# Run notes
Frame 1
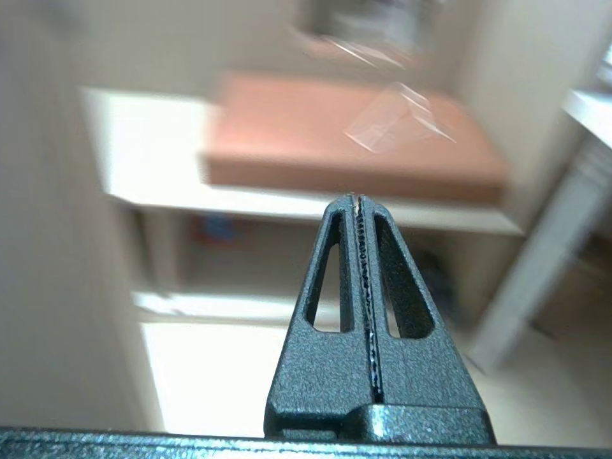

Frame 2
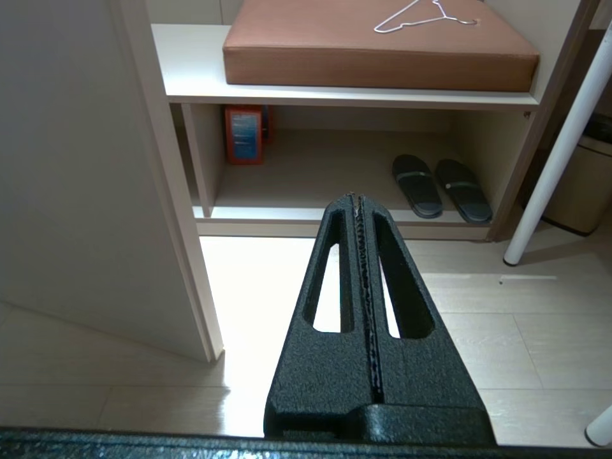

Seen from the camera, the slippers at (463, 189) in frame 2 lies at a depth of 1168 millimetres.
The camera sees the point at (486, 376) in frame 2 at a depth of 852 millimetres.
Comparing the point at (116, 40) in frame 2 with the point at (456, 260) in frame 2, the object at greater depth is the point at (456, 260) in frame 2.
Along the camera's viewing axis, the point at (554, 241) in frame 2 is 1139 millimetres out.
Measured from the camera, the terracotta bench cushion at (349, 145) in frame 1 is 890 millimetres away.
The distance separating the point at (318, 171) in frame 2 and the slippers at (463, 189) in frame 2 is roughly 429 millimetres.
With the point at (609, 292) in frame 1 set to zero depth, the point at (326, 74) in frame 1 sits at -200 millimetres.
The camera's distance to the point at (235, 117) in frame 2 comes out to 1191 millimetres.
